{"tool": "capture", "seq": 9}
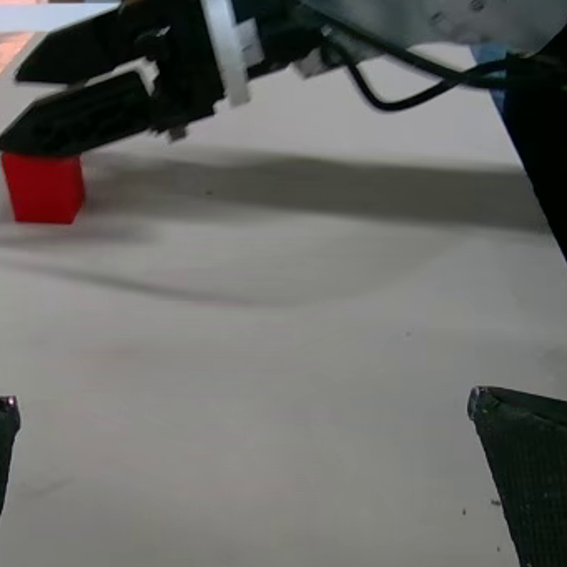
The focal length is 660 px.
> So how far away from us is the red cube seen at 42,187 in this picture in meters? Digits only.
0.321
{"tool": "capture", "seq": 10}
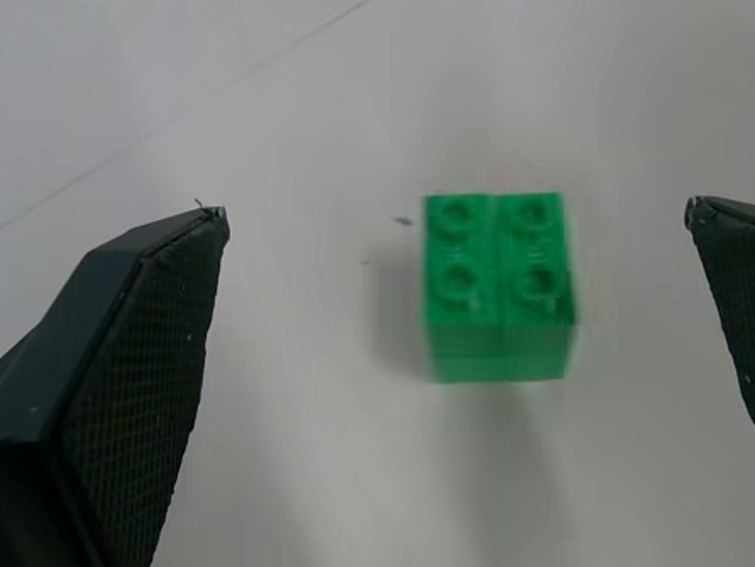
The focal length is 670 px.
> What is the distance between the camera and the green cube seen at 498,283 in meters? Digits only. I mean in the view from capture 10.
0.139
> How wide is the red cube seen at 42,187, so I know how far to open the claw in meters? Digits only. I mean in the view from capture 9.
0.037
